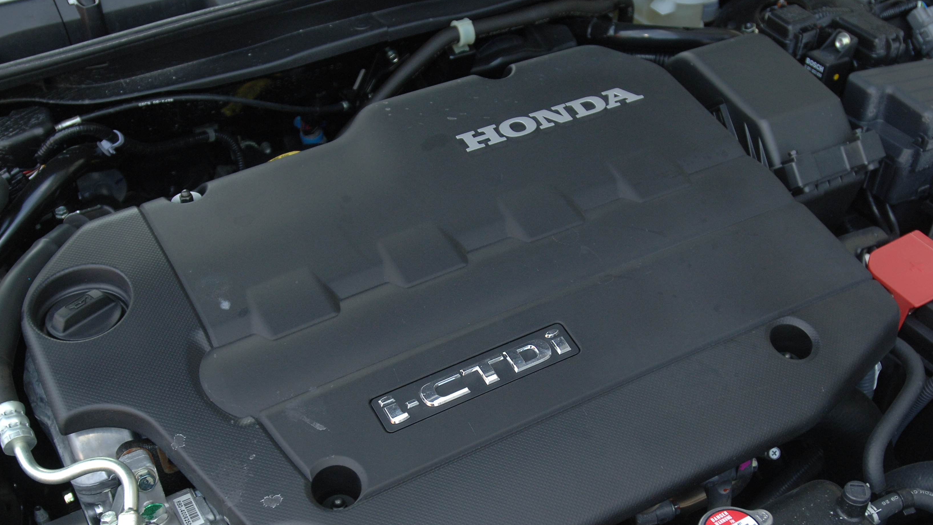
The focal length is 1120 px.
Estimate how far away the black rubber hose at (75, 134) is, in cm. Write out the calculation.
Opposite edges: (35, 158), (112, 129)
Physical size ~ 8.7 cm
Size in pixels = sqrt((112 - 35)**2 + (158 - 129)**2) = 82 px
Depth = focal length * physical size / size in pixels = 1120 * 8.7 / 82 = 118.8 cm
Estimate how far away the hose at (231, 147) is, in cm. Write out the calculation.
Opposite edges: (217, 130), (243, 170)
Physical size ~ 5.3 cm
Size in pixels = sqrt((243 - 217)**2 + (170 - 130)**2) = 48 px
Depth = focal length * physical size / size in pixels = 1120 * 5.3 / 48 = 123.7 cm
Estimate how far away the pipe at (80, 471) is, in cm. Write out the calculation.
Opposite edges: (13, 449), (138, 490)
Physical size ~ 10.0 cm
Size in pixels = sqrt((138 - 13)**2 + (490 - 449)**2) = 132 px
Depth = focal length * physical size / size in pixels = 1120 * 10.0 / 132 = 84.8 cm
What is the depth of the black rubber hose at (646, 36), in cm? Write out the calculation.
Opposite edges: (573, 22), (736, 36)
Physical size ~ 21.0 cm
Size in pixels = sqrt((736 - 573)**2 + (36 - 22)**2) = 164 px
Depth = focal length * physical size / size in pixels = 1120 * 21.0 / 164 = 143.4 cm
